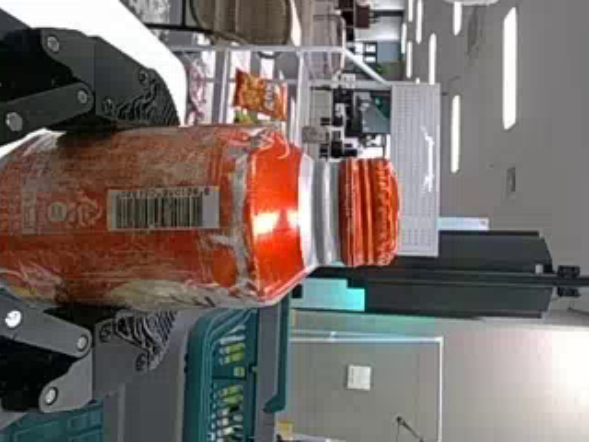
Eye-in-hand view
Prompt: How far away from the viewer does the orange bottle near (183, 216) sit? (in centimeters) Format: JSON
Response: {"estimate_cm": 12.7}

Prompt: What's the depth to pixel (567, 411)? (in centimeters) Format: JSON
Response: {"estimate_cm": 200.4}

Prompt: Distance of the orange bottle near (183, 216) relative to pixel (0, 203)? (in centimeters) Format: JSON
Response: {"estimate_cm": 6.9}

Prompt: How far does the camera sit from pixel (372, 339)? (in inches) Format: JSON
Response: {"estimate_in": 79.5}

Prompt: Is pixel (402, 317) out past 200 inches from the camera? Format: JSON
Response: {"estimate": false}

